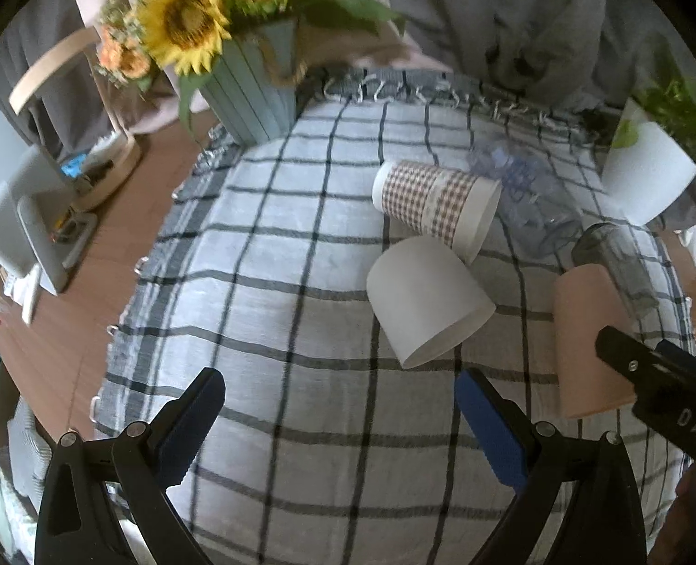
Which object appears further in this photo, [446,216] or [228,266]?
[228,266]

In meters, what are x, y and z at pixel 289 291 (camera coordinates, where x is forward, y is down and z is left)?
(0.223, 0.007, 0.047)

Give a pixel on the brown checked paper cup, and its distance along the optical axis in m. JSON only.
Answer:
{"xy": [435, 204], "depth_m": 0.192}

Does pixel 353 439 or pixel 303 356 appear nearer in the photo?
pixel 353 439

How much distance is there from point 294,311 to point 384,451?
12.3 centimetres

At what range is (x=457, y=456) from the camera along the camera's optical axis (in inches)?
6.14

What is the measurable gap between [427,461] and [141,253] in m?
0.350

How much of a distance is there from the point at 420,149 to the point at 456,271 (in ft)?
0.696

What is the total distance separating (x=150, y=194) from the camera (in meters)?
0.317

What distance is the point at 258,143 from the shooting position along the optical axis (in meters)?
0.330

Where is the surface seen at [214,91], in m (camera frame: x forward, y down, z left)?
(0.238, -0.216, 0.147)

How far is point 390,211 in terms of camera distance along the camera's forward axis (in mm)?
227

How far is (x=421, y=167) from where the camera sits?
0.673 feet

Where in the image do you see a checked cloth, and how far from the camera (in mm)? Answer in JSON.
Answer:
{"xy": [269, 299], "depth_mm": 220}

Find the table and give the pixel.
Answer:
[81, 326]

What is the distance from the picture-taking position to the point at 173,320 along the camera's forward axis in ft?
0.707

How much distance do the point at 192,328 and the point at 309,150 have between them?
0.237 m

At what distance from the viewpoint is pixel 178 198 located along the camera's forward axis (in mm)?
294

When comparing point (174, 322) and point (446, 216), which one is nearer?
point (446, 216)

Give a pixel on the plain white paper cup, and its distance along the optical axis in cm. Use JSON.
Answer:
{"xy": [429, 299], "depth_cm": 14.6}

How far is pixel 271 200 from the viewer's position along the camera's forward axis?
10.74 inches
